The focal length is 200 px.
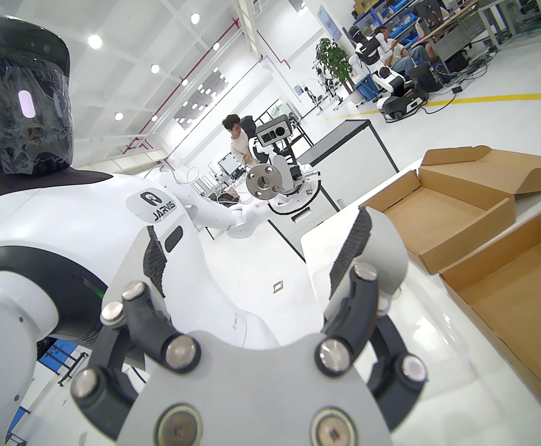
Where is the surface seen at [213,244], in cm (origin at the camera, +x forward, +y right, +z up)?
(447.5, -107.1, -61.5)

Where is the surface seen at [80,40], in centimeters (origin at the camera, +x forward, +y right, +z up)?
(274.6, -267.4, 263.2)

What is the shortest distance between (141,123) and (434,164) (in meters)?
6.872

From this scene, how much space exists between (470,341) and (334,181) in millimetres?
928

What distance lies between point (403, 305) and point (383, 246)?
0.472m

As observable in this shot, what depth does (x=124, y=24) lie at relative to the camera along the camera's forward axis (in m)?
3.109

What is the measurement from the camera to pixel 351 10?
3.497 meters

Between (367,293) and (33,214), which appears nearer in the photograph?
(367,293)

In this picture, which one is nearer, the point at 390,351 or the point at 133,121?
the point at 390,351

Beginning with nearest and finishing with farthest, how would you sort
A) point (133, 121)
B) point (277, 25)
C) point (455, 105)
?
1. point (455, 105)
2. point (277, 25)
3. point (133, 121)

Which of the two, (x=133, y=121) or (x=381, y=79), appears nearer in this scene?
(x=381, y=79)

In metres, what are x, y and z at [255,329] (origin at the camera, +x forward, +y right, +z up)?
(0.470, -0.016, -0.262)

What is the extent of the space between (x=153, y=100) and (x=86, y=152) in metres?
2.115

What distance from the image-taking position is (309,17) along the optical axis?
4.247 m

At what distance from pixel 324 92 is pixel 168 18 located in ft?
11.517

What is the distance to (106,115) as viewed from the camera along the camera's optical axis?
14.455ft

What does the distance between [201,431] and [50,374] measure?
5.340 metres

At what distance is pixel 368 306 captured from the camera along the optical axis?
65mm

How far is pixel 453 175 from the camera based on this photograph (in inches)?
20.16

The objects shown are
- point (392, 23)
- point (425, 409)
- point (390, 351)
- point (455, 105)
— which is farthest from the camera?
point (392, 23)

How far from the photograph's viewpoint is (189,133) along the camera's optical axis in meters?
5.816

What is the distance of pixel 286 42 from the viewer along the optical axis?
4.669 meters

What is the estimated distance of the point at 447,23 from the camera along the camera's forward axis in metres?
2.483
